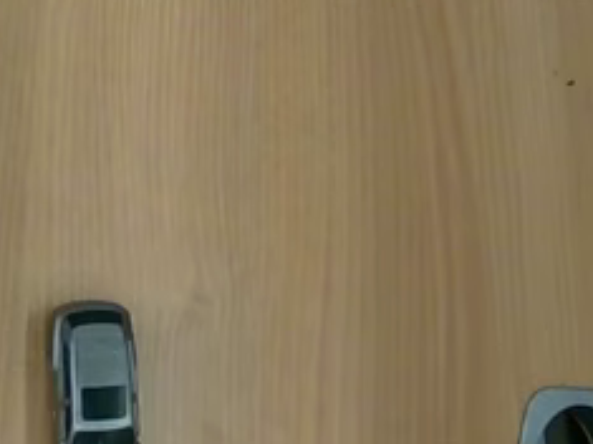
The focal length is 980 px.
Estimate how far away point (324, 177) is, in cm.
37.3
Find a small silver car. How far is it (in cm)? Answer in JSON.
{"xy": [94, 349], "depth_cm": 30.0}
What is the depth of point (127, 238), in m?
0.334
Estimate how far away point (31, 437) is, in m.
0.307
